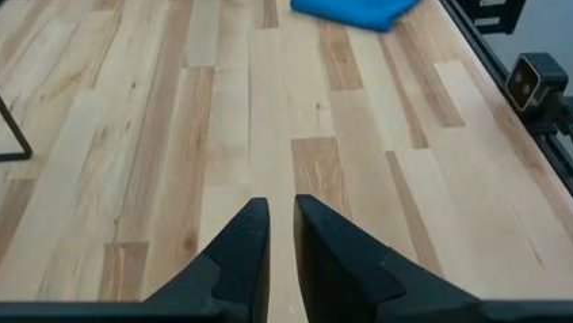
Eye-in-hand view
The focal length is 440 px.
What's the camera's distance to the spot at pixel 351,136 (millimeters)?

474 mm

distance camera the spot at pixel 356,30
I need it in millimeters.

617 mm

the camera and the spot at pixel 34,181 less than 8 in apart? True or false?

false

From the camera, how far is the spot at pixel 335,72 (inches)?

21.7 in

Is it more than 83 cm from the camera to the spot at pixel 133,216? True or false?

false

